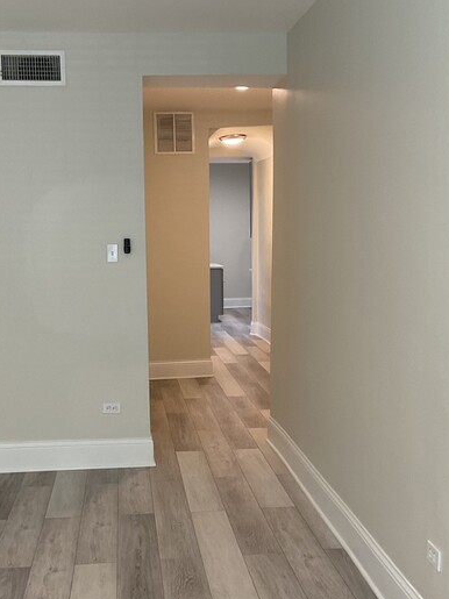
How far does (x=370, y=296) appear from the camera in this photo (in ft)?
9.58

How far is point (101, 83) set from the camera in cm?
421

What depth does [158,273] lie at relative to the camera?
270 inches

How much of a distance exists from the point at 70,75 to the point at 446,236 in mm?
2683

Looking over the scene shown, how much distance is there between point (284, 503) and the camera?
12.3ft

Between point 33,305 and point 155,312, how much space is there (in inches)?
106

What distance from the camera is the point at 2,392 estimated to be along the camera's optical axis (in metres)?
4.28

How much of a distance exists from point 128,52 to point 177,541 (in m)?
2.64

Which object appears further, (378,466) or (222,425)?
(222,425)

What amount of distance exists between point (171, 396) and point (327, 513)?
298 cm

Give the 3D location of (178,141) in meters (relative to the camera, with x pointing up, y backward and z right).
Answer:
(1.40, -6.76, -0.41)

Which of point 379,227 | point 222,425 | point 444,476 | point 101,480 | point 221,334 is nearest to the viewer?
point 444,476

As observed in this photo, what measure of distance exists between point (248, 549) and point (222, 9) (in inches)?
101

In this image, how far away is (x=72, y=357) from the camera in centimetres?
433

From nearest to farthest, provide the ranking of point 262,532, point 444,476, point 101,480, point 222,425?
1. point 444,476
2. point 262,532
3. point 101,480
4. point 222,425

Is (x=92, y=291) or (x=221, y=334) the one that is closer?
(x=92, y=291)

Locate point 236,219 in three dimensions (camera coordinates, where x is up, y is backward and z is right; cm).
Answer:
(140, -1323, 21)

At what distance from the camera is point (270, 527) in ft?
11.3

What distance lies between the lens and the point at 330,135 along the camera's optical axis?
3.44 metres

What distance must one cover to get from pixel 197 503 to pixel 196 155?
3.84 metres

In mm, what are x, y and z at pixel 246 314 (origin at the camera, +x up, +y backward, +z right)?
(-260, -12331, 353)

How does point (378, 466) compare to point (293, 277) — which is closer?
point (378, 466)

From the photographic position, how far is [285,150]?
4.37 m
